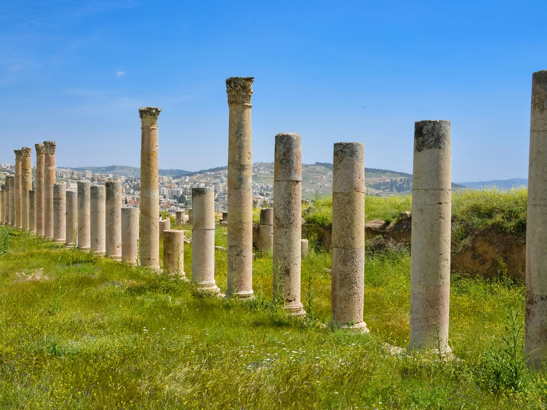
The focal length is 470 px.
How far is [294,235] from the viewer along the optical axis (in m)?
10.4

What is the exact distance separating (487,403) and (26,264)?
1455 cm

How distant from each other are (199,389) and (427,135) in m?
5.23

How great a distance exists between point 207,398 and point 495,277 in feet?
37.1

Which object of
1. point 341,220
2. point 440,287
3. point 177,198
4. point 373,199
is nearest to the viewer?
point 440,287

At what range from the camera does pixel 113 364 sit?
6507mm

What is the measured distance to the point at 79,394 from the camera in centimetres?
553

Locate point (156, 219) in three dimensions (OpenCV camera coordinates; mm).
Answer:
(-3822, 481, 15600)

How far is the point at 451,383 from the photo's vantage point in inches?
246

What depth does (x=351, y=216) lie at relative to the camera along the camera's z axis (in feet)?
29.9

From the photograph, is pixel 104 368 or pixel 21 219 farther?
pixel 21 219

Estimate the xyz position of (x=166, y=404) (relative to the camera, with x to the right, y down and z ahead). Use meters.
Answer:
(-1.19, 2.22, 5.29)

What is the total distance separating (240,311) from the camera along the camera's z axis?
10.2m

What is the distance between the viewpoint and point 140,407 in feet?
17.2

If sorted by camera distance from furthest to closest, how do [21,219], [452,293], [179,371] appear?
1. [21,219]
2. [452,293]
3. [179,371]

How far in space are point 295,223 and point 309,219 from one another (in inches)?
443

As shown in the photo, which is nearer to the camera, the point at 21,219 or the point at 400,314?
the point at 400,314

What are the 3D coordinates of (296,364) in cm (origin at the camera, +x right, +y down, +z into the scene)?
(32, 222, 661)

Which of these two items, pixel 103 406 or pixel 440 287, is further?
pixel 440 287

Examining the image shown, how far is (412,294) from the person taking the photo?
26.3 ft

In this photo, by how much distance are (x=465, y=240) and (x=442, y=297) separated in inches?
327

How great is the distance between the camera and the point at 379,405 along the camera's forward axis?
5530 millimetres

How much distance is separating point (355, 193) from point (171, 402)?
5.21 m
